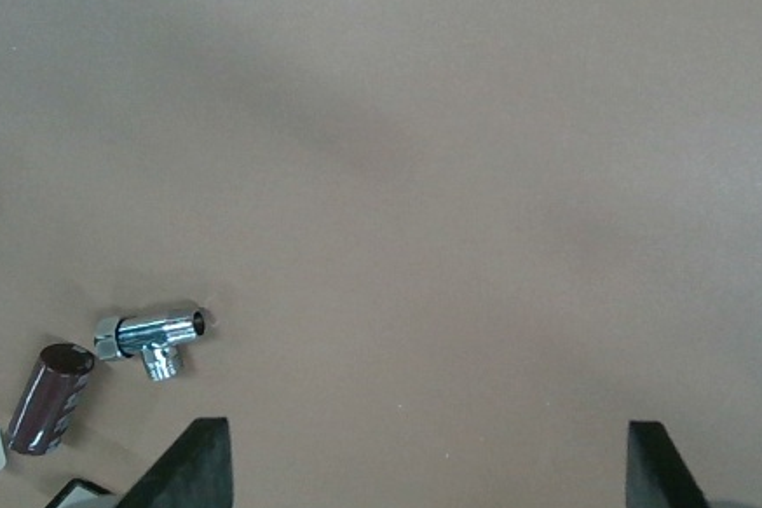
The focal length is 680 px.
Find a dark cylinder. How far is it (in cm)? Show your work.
Pixel: (60, 374)
Edges: (26, 452), (74, 344)
Apparent span = √((74 - 26)² + (452 - 344)²) = 118 px
Real span ≈ 6.6 cm
Depth = focal length · real span / apparent span = 680 · 6.6 / 118 = 38.0 cm
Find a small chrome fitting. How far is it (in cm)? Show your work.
Pixel: (154, 336)
Edges: (95, 353), (186, 343)
Apparent span = √((186 - 95)² + (353 - 343)²) = 92 px
Real span ≈ 5.2 cm
Depth = focal length · real span / apparent span = 680 · 5.2 / 92 = 38.4 cm
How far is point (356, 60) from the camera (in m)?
0.367
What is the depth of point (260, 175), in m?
0.381
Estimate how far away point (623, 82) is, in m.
0.362
